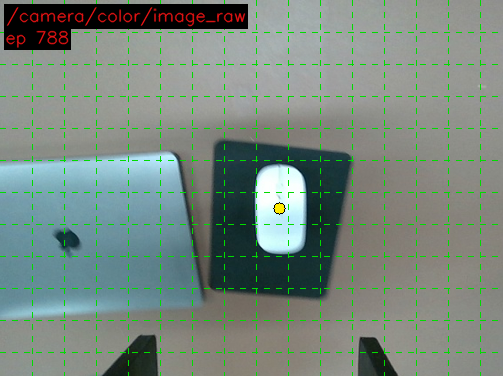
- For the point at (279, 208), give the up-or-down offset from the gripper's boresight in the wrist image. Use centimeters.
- Up 4.8 cm.
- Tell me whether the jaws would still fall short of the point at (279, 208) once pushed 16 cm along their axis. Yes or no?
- Yes.
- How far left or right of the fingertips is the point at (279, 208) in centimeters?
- Right 0.9 cm.
